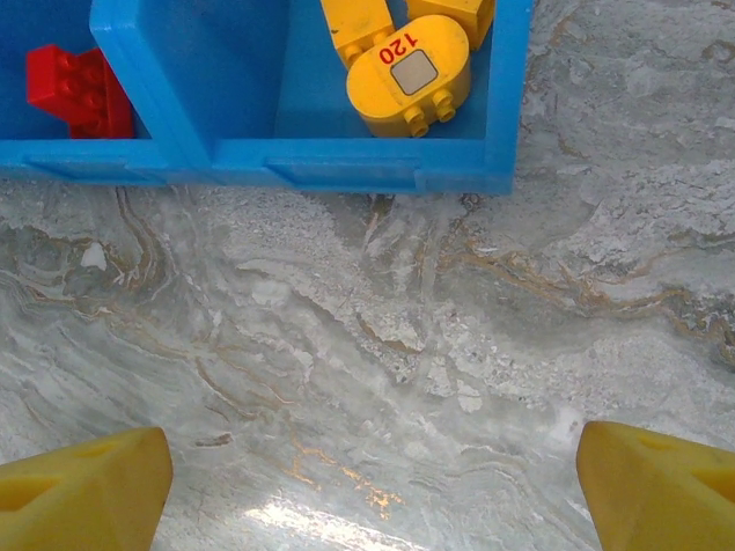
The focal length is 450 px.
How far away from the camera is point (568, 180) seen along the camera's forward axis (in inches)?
8.95

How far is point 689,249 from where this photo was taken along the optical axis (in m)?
0.209

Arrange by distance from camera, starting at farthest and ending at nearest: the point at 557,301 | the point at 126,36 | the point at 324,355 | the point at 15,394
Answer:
the point at 15,394 > the point at 324,355 > the point at 557,301 > the point at 126,36

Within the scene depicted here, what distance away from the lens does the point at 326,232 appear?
25.9 centimetres

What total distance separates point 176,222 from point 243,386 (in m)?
0.112

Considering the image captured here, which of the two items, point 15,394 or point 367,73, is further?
point 15,394

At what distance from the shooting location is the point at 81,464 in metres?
0.074

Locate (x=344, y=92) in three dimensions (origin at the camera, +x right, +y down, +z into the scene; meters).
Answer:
(-0.013, -0.107, 0.262)

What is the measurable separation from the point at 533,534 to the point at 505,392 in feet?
0.219

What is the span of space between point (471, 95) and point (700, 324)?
15.9 centimetres

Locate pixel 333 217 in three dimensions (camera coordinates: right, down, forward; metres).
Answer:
(-0.019, -0.033, 0.259)

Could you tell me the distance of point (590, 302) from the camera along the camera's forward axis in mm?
218

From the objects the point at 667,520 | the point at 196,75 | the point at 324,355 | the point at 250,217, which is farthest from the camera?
the point at 250,217

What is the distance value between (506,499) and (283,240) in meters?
0.181

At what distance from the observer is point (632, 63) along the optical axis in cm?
22.6

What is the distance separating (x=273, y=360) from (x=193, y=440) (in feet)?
0.229

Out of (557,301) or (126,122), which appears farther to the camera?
(126,122)

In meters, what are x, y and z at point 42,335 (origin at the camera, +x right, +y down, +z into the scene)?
(-0.222, 0.041, 0.306)

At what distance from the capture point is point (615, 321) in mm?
214

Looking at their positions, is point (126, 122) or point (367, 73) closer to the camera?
point (367, 73)

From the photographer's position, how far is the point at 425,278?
241 millimetres

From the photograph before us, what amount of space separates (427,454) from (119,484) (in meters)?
0.179

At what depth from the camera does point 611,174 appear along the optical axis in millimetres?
222
